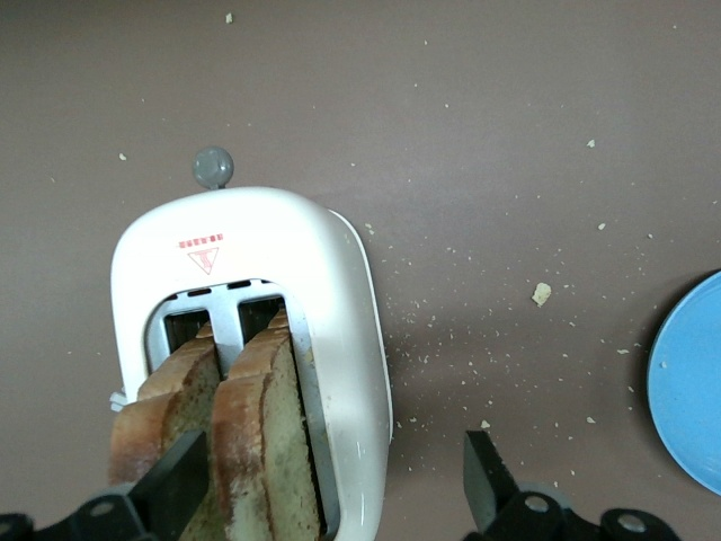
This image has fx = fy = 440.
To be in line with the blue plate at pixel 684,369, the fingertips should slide 0.27 metres right.
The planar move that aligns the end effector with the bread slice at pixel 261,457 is 0.03 metres left and 0.01 metres down.
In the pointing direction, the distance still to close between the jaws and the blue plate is 0.19 metres.
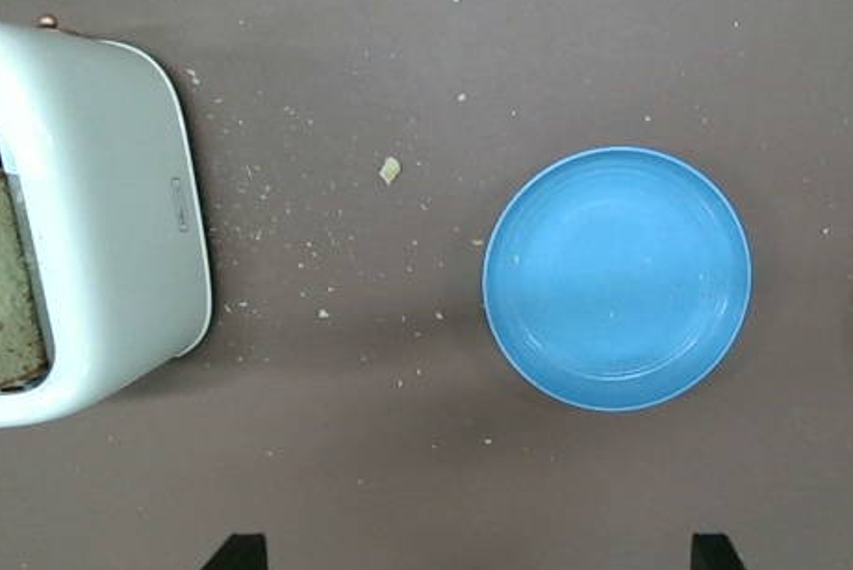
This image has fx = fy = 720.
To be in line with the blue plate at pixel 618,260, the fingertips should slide 0.08 metres right.
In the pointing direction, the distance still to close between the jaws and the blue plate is 0.39 metres.
